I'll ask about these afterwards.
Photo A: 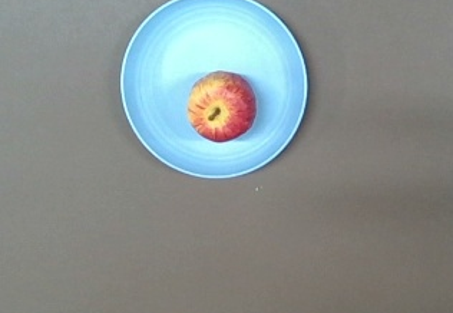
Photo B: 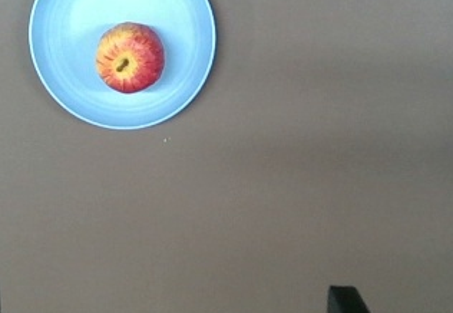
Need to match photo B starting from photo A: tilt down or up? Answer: Down.
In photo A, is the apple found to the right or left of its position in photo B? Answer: Right.
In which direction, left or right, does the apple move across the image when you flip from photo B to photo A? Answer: Right.
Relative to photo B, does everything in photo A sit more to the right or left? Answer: Right.
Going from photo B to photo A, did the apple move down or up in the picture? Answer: Down.
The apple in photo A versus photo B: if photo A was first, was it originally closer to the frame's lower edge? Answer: Yes.
